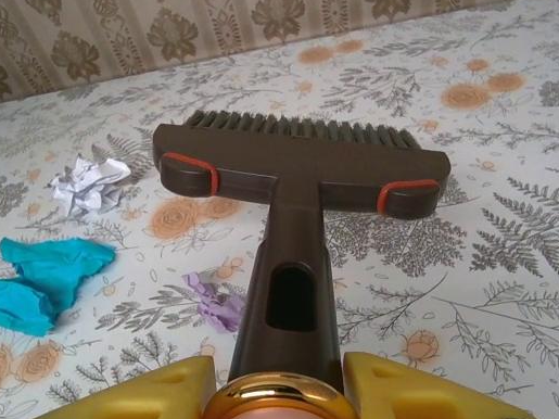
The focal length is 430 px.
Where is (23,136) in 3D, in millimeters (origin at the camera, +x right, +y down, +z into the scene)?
(-306, -87, 495)

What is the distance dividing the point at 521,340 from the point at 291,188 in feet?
0.551

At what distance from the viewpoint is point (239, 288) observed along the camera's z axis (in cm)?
29.4

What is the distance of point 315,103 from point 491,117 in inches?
6.31

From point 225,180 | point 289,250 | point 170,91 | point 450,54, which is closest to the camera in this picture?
point 289,250

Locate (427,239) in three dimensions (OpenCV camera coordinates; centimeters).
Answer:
(10.1, 2.0, 29.2)

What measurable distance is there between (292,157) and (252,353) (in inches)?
4.54

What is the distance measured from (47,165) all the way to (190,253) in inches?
9.09

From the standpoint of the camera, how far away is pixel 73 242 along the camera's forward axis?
0.329 m

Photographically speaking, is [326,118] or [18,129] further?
[18,129]

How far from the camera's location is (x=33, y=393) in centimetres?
26.6

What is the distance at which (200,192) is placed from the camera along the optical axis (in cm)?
18.2

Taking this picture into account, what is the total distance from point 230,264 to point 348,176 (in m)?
0.153

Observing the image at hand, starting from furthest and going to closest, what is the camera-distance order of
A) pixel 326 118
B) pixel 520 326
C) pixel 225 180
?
pixel 326 118 → pixel 520 326 → pixel 225 180

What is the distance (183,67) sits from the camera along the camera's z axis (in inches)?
21.07

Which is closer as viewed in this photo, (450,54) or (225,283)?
(225,283)

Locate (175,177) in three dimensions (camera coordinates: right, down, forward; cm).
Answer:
(-4.4, -1.4, 18.0)

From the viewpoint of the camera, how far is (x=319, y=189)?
168 millimetres

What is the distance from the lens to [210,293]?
282 millimetres

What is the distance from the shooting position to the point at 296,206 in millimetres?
151

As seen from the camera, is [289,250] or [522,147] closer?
[289,250]

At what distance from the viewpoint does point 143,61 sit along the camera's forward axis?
1.902 ft

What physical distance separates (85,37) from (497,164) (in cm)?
51.8
